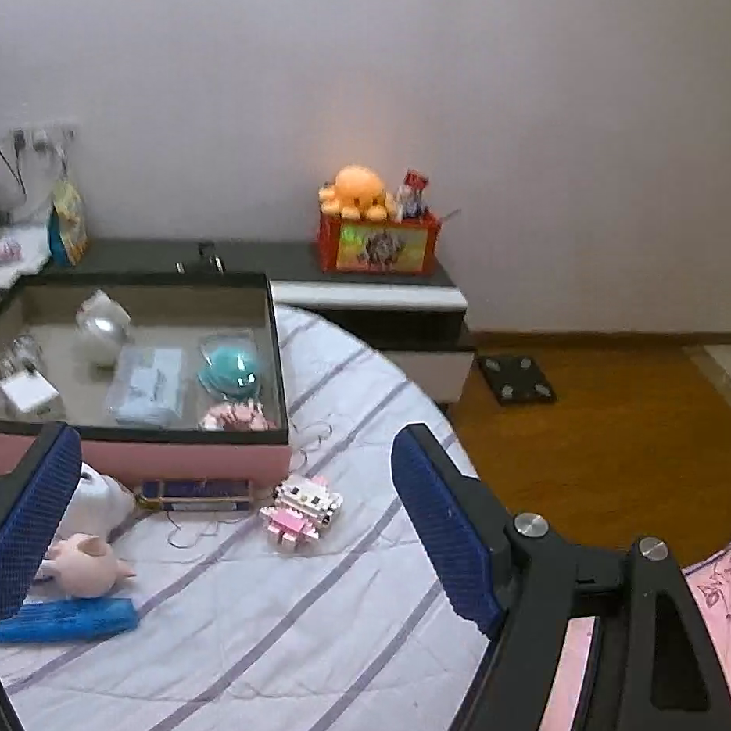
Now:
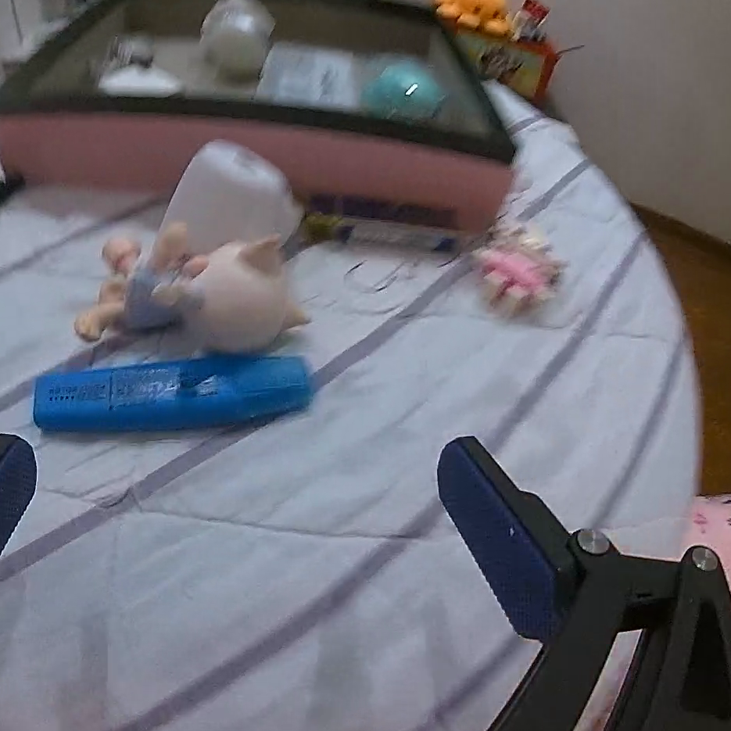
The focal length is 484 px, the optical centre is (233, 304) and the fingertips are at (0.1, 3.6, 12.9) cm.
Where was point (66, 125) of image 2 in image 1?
out of view
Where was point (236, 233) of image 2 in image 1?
[81, 525]
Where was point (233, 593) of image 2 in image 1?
out of view
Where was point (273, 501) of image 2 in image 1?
[115, 680]
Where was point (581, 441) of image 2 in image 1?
[342, 636]
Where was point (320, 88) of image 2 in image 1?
[152, 394]
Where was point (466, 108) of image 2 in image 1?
[270, 383]
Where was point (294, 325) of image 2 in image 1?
[126, 577]
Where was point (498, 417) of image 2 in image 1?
[270, 627]
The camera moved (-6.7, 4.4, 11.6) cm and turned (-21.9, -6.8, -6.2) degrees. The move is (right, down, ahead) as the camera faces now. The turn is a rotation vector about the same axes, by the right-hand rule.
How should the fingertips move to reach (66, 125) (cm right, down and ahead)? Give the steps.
Match in image 1: out of view, so can't triangulate
Estimated depth ~ 22.5 cm
Right of the camera ~ -8.5 cm
Down from the camera ~ -9.2 cm
Offset = (right, down, depth) - fingertips = (-8.5, -9.2, 22.5) - (0.1, 3.6, 12.9) = (-8.6, -12.8, 9.6) cm
Is that point where the fingertips would close? no
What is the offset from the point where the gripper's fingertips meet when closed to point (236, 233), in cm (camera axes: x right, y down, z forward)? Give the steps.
Match in image 1: (81, 525)
Lens distortion: too large to triangulate
Estimated depth ~ 18.9 cm
Right of the camera = (x - centre x) * depth / focal length = (236 - 233) * 18.9 / 484 = 0.1 cm
Down from the camera = (y - centre y) * depth / focal length = (233 - 304) * 18.9 / 484 = -2.8 cm
Offset = (right, down, depth) - fingertips = (0.1, -2.8, 18.9) - (0.1, 3.6, 12.9) = (0.0, -6.4, 6.0) cm
Is that point where the fingertips would close? no
